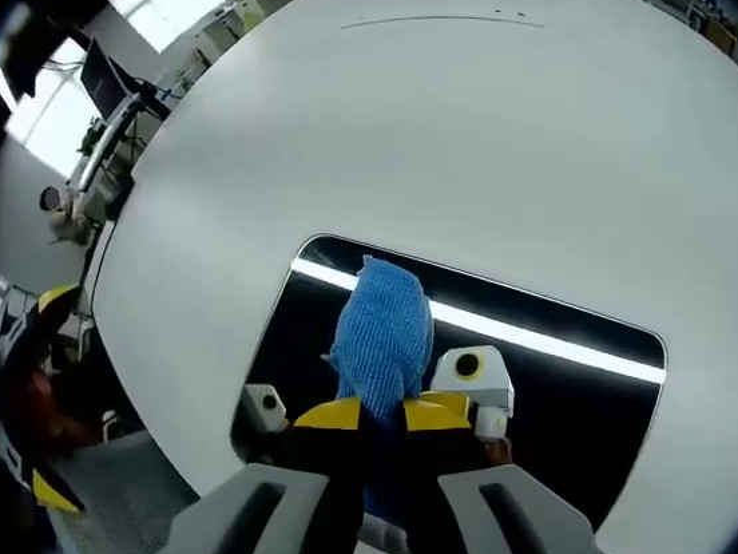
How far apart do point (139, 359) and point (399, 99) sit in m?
0.36

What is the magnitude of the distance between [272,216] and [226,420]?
155mm

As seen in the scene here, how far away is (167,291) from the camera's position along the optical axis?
0.741 ft

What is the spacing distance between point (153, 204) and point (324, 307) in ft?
1.13

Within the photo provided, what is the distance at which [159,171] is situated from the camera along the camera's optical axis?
0.34 meters

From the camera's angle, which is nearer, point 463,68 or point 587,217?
point 587,217

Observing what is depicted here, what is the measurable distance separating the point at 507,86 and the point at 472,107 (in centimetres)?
4.6

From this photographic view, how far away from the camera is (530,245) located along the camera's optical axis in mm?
133

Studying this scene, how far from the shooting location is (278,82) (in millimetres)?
291

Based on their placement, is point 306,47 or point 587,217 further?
point 306,47

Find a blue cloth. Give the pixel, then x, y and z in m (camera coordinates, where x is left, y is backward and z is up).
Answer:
[381,329], at (-0.005, -0.110, -0.021)

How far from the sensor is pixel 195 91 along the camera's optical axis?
0.45m

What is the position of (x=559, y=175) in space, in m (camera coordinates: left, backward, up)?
(-0.119, -0.138, 0.062)

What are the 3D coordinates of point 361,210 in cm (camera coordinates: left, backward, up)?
(0.5, -17.5, 4.2)

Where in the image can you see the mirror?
[566, 404]

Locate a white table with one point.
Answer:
(485, 135)

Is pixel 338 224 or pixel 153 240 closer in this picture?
pixel 338 224

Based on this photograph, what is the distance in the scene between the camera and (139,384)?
0.21 meters

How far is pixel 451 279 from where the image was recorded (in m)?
0.14

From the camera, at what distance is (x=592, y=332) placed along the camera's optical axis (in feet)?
0.34
